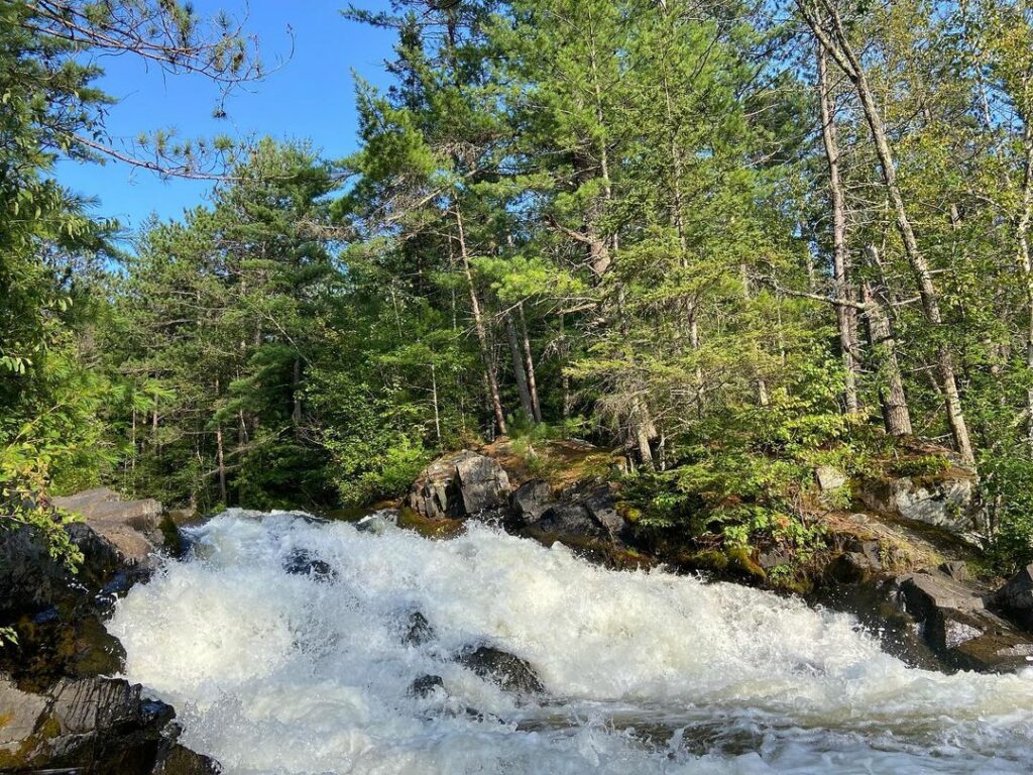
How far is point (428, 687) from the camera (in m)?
6.21
